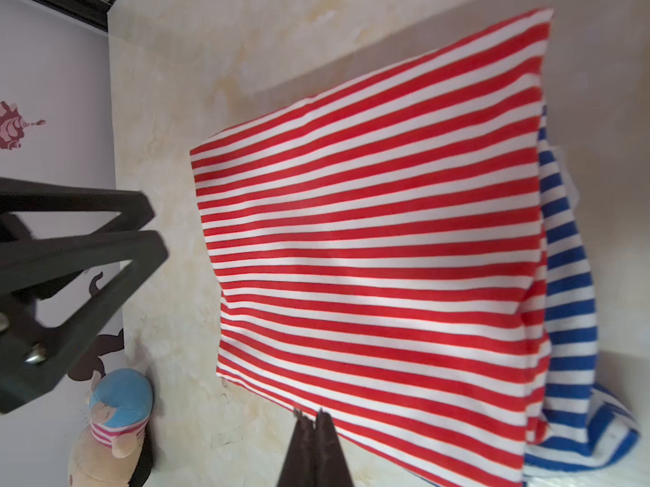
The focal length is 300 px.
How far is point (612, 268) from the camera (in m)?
0.124
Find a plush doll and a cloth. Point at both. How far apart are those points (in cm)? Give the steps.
Plush doll: pixel (107, 447), depth ≈ 39.6 cm
Cloth: pixel (381, 215), depth ≈ 15.6 cm
Offset in the image plane ≈ 39.5 cm
Depth offset = 39.6 - 15.6 = 24.0 cm
Total distance = sqrt(offset in the image plane^2 + depth offset^2) = sqrt(39.5^2 + 24.0^2) = 46.2 cm
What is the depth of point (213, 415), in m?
0.336
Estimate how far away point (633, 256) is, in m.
0.120
